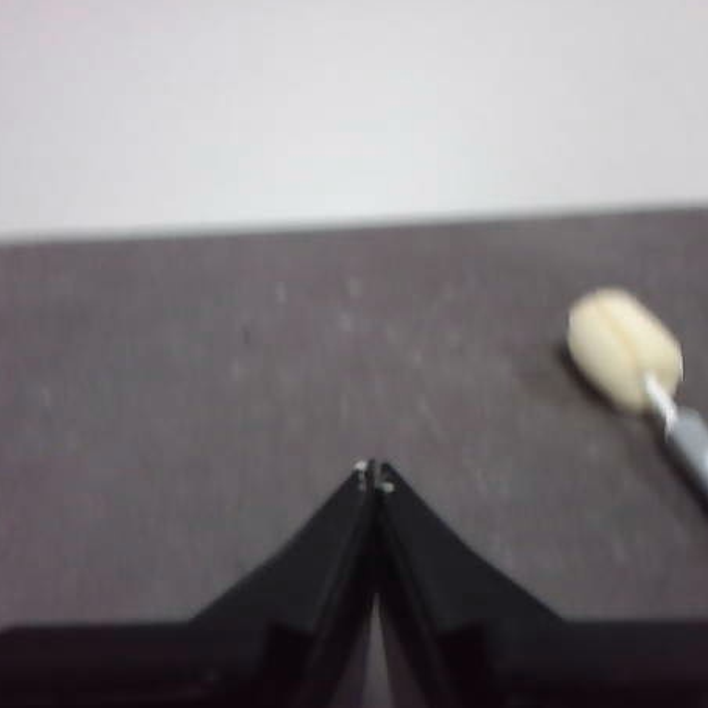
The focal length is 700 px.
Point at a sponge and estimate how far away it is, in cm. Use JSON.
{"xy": [620, 344], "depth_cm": 42.0}
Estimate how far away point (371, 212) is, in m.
0.768
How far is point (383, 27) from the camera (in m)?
0.686
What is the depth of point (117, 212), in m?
0.729
